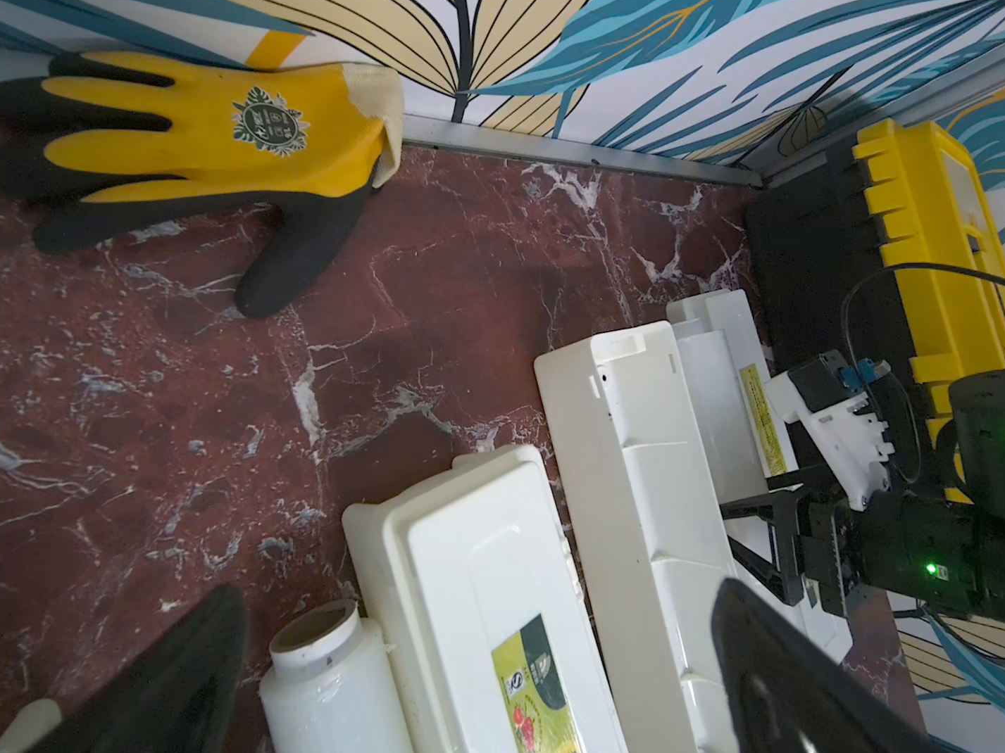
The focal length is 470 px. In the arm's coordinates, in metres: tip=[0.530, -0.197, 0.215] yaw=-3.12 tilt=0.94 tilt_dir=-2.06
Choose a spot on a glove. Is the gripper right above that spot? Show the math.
Glove: at (214, 124)
Going straight down, the gripper lands at: (276, 538)
Gap right in the picture ≈ -0.060 m
Gap up in the picture ≈ 0.196 m
Picture right, in the arm's axes = (cos(yaw), sin(yaw)) = (cos(-3.12), sin(-3.12)) = (-1.000, -0.022)
Picture up, in the arm's axes = (-sin(yaw), cos(yaw)) = (0.022, -1.000)
Move = gap right · picture right + gap up · picture up = -0.060 · (-1.000, -0.022) + 0.196 · (0.022, -1.000) = (0.064, -0.195) m
Target = tip + move = (0.530, -0.197) + (0.064, -0.195) = (0.594, -0.392) m
Length of the move = √(0.064² + (-0.195)²) = 0.205 m
Lined up (within 0.02 m)? 0.205 ≥ 0.02, so no
